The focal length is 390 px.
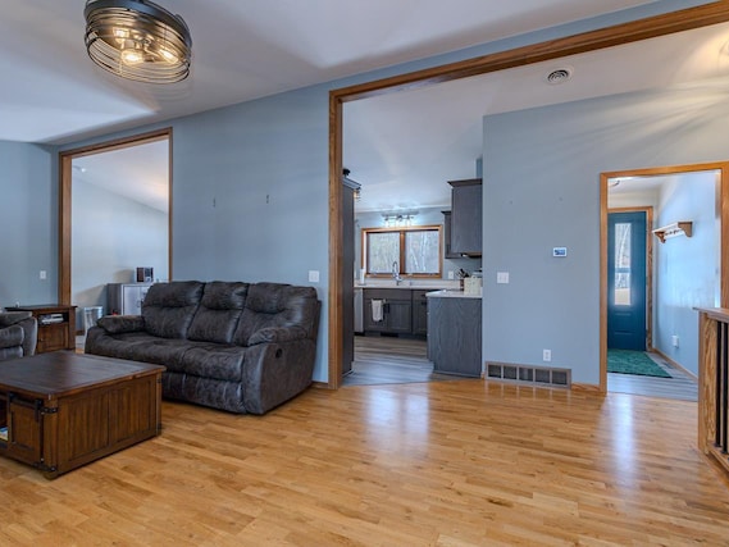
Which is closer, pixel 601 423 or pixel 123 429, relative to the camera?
pixel 123 429

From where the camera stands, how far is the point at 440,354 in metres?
4.28

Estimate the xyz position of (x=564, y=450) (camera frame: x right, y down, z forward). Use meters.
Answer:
(1.24, 1.10, 2.45)

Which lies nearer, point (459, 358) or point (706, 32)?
point (706, 32)

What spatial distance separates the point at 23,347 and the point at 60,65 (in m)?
3.05

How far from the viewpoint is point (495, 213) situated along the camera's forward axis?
4.03 metres

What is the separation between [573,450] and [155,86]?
4.56 metres

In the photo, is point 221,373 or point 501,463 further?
point 221,373

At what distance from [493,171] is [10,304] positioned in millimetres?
6360

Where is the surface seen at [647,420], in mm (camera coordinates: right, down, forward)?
(2107, 1099, 2943)

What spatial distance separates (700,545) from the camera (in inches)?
63.2

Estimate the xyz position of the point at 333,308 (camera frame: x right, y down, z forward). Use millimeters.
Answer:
(-292, 328, 3683)

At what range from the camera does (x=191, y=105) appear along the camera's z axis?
166 inches

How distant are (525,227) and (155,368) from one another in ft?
11.3

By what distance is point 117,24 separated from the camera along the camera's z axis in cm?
215

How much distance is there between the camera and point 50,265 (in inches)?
218

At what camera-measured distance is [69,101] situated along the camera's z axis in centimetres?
406

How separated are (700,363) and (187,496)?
121 inches

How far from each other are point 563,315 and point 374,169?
3182 mm

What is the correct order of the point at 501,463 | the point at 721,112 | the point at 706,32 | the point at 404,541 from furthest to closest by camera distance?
the point at 721,112 → the point at 706,32 → the point at 501,463 → the point at 404,541

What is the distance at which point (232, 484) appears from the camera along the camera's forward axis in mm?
2013

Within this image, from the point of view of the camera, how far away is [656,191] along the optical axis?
5702 millimetres

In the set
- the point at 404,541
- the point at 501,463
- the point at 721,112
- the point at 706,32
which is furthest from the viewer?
the point at 721,112
